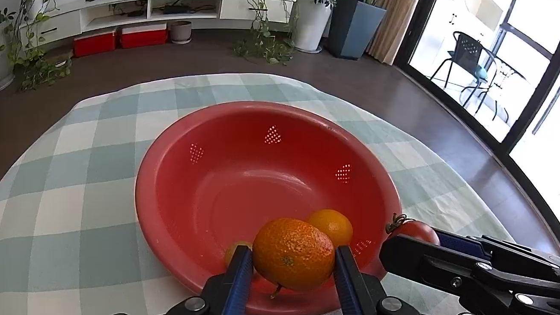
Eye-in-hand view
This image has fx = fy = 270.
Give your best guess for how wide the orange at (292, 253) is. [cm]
3.6
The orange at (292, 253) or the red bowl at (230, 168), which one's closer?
orange
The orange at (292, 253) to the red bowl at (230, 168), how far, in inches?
6.3
